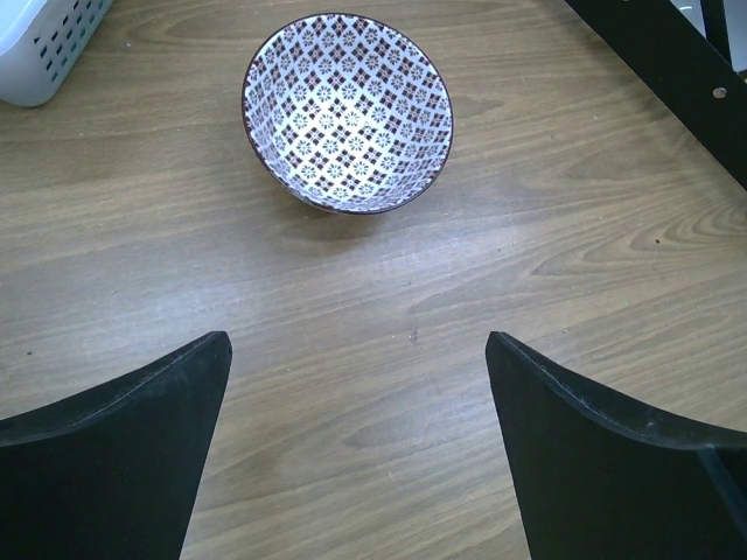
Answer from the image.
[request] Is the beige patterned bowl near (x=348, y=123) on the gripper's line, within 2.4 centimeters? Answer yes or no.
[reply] no
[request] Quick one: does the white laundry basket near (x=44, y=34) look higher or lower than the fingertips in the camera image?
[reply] higher
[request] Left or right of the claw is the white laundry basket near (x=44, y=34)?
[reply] left
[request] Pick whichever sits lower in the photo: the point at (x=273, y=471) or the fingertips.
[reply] the point at (x=273, y=471)
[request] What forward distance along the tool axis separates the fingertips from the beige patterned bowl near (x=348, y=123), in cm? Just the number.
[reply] 19.1
